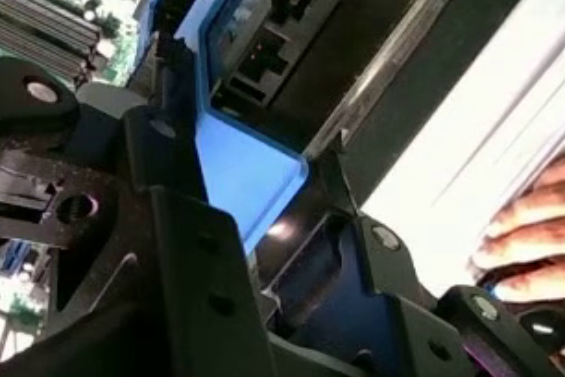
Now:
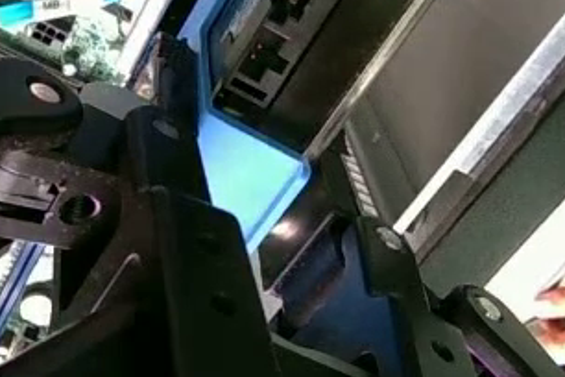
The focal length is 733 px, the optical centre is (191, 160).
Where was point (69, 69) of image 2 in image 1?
[88, 15]
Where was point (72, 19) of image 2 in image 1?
out of view
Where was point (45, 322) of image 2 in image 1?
hidden
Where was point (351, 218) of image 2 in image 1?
on the gripper
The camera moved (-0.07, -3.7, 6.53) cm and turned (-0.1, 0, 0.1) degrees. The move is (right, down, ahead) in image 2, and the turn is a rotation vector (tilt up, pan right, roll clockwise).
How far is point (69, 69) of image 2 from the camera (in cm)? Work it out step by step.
Match in image 1: (88, 15)
Lens distortion: small
Corrected for the turn = (88, 15) rotated by (0.1, 0, -0.1) degrees = (88, 14)
Parallax in y = 14 − 69 = -55 px
Pixels from centre = 14 − 160 = -146 px
Depth = (focal length × move down − pixels from centre × move ahead) / parallax = (733 × (-3.7) − (-146) × 6.53) / (-55) = (-2712.1 − (-953.38)) / (-55) = -1758.72 / (-55) = 32.0 cm
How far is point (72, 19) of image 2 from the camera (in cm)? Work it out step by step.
Match in image 1: out of view, so can't triangulate
Depth ≈ 31.4 cm
